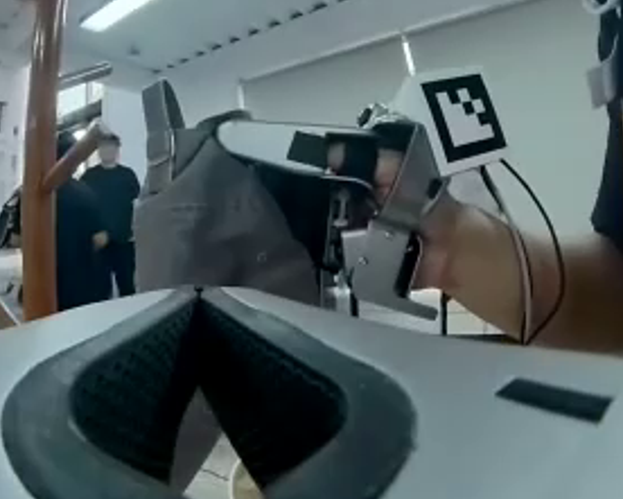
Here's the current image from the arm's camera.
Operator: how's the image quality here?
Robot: it's a bit soft and low-res, with the background looking blurry.
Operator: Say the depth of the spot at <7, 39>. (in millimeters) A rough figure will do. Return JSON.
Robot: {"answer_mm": 1803}
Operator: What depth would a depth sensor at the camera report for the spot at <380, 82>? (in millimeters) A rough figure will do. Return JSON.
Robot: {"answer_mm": 2966}
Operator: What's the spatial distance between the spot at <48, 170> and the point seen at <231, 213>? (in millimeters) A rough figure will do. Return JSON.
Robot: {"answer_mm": 189}
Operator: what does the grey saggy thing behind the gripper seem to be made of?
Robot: some kind of fabric
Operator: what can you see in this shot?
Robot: there's a gripper with dark textured fingers, a grey cloth bag or similar, someone's arm with a handheld device bearing a black and white marker, an orange-brown pole and people in dark clothes.
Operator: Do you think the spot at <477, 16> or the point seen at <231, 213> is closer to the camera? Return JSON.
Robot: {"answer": "point seen at <231, 213>"}
